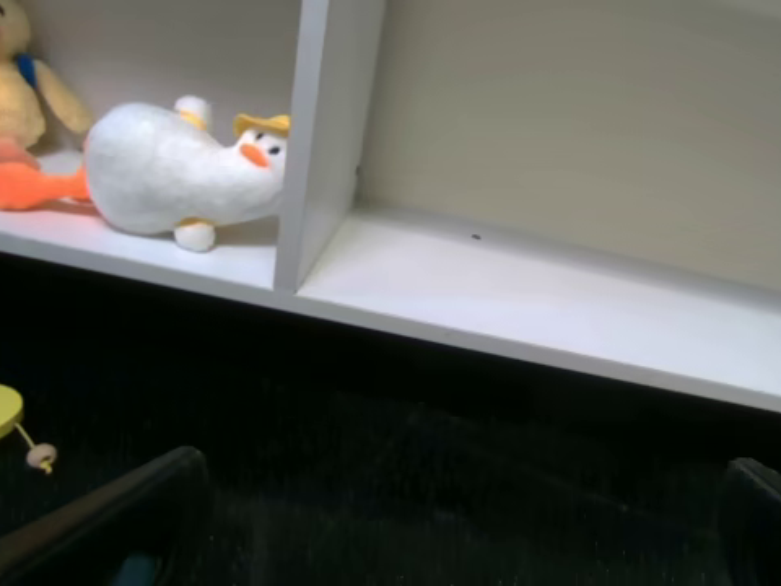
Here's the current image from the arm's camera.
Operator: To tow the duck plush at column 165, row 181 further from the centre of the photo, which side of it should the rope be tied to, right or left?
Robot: left
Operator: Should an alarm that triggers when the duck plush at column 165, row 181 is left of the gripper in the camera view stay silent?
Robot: no
